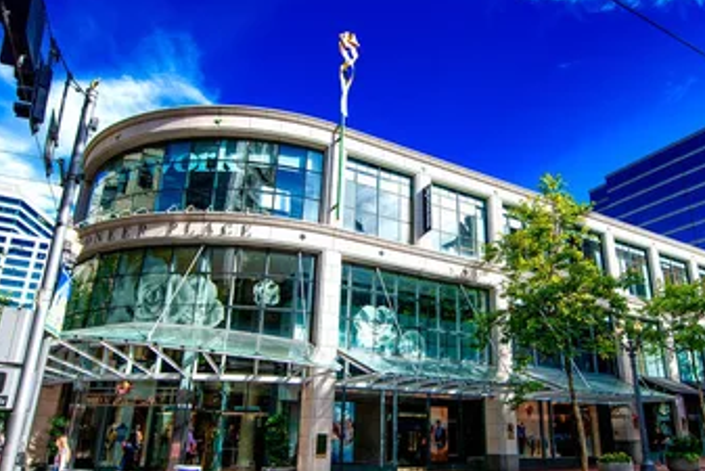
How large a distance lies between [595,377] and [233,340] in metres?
19.0

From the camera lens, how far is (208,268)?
66.7 feet

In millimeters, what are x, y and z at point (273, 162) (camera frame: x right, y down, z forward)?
(-3223, -2966, 22082)

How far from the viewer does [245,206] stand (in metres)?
21.1

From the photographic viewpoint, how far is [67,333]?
48.7ft

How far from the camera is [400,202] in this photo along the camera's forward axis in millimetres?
23960

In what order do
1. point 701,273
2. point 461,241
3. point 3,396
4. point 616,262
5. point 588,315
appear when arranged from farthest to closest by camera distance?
point 701,273 → point 616,262 → point 461,241 → point 588,315 → point 3,396

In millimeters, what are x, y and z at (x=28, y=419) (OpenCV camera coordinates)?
(-6630, 3835, 10871)

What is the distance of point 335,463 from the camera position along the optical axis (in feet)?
63.6

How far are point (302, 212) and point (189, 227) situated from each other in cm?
440

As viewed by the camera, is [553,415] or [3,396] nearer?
[3,396]

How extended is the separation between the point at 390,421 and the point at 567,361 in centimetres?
783

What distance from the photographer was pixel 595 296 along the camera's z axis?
62.1 feet

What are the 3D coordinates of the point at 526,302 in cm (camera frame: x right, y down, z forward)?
(687, 267, 1962)

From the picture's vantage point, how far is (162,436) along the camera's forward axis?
20088mm

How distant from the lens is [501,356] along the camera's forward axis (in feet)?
74.4

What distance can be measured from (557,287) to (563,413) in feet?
34.0

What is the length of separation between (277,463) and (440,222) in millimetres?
12862

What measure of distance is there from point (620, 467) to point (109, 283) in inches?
833

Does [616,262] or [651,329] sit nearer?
[651,329]

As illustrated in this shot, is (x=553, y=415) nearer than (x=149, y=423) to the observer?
No

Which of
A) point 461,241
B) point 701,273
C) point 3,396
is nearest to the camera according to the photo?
point 3,396

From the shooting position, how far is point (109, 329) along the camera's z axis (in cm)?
1686
